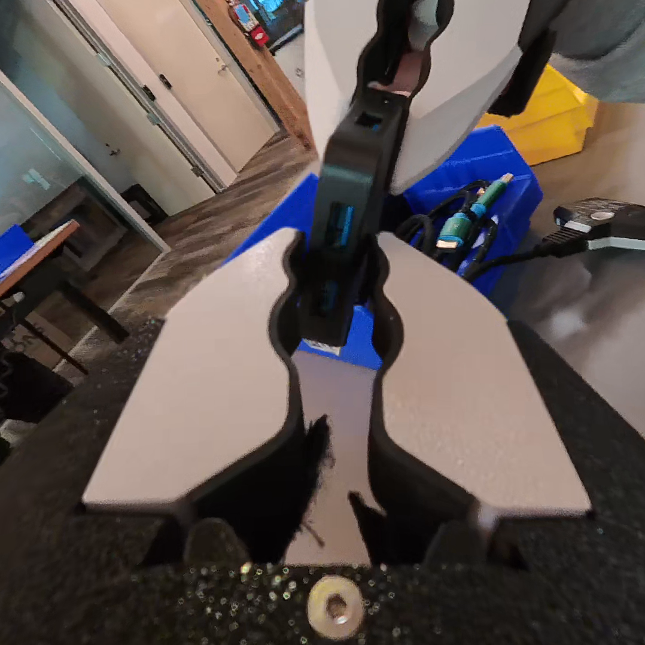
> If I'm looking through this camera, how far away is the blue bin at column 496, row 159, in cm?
40.9
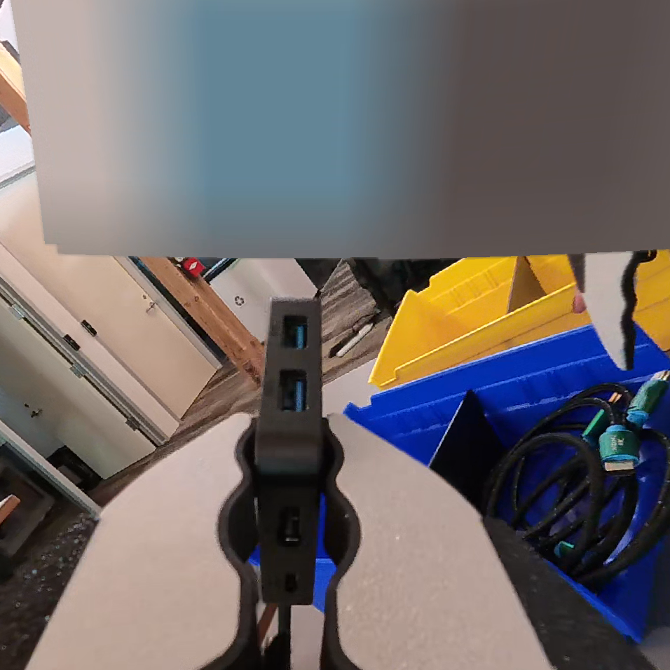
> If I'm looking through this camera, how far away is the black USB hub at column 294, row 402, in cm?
11.8
